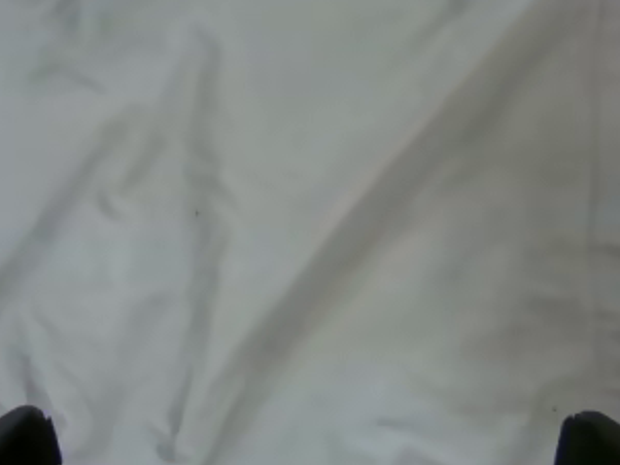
How far back from the lens is point (192,182)?
=> ~0.275 meters
distance point (225,437) and point (192,182)
=> ~0.130 meters
Which of point (167,330) and point (211,38) is the camera farther from?
=> point (167,330)
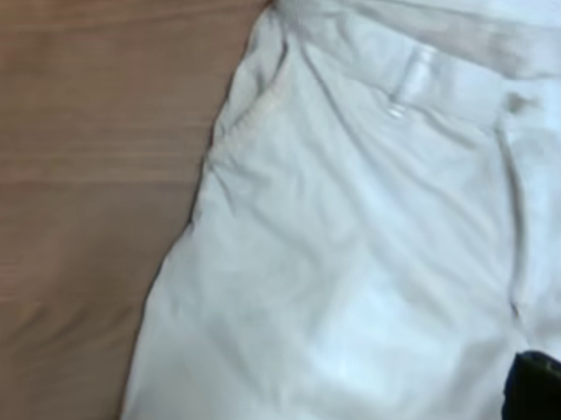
How far back from the lens is point (188,391)?
=> ~0.397 meters
distance point (99,280) and point (188,391)
=> ~0.100 meters
